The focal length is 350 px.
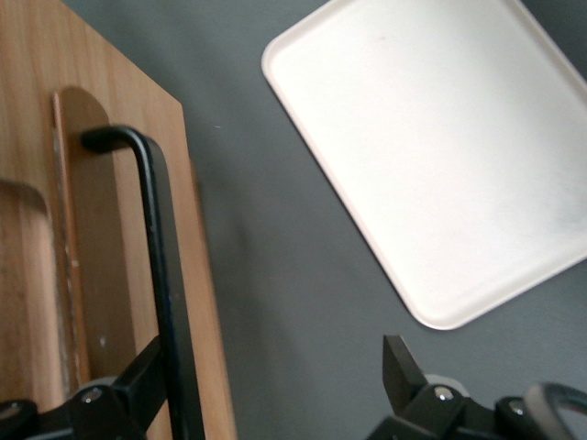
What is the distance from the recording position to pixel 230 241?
41.2cm

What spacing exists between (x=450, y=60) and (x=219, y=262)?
341mm

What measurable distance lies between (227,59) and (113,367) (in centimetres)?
38.4

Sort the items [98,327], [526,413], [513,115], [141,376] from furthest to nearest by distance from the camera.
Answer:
1. [513,115]
2. [98,327]
3. [141,376]
4. [526,413]

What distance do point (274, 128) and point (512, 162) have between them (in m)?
0.257

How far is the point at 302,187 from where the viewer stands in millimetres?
401

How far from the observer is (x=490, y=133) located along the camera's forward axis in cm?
36.7

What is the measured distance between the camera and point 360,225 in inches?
15.15

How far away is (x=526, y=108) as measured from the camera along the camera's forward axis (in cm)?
36.2

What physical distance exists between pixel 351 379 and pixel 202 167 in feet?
0.967

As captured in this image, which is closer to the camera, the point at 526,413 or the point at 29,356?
the point at 526,413

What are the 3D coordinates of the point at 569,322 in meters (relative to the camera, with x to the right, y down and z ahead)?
(0.266, 0.100, 0.342)

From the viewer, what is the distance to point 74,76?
0.166 m

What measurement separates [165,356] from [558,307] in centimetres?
37.5

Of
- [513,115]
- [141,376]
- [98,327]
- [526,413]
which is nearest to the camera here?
[526,413]

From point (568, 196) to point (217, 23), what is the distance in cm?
43.8

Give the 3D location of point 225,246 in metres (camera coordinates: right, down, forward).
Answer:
(-0.085, 0.030, 0.413)

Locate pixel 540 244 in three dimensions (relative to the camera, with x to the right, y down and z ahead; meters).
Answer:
(0.243, 0.024, 0.351)

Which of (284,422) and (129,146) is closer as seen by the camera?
(129,146)

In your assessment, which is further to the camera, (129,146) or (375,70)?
(375,70)

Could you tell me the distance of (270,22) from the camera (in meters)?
0.422

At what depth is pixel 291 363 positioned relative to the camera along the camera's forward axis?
0.390 meters

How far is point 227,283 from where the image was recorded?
0.410 meters
